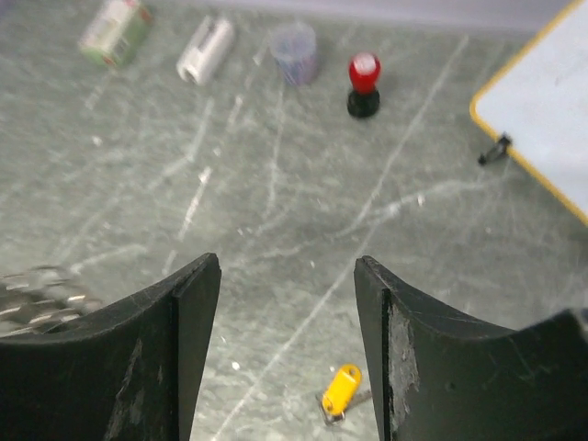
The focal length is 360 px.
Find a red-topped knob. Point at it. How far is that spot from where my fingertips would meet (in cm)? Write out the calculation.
Where the fingertips would meet: at (293, 258), depth ~ 14.9 cm
Red-topped knob: at (364, 66), depth ~ 39.3 cm
Forward = object depth - fingertip depth = 39.3 - 14.9 = 24.4 cm
Right of the fingertips ~ 7.2 cm
Down from the fingertips ~ -18.2 cm
Distance = sqrt(forward**2 + right**2 + down**2) = sqrt(24.4**2 + 7.2**2 + (-18.2)**2) = 31.3 cm
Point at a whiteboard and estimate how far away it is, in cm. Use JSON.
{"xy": [534, 101], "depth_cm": 37.4}
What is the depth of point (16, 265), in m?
0.444
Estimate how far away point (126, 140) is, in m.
0.495
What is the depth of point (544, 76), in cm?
36.9
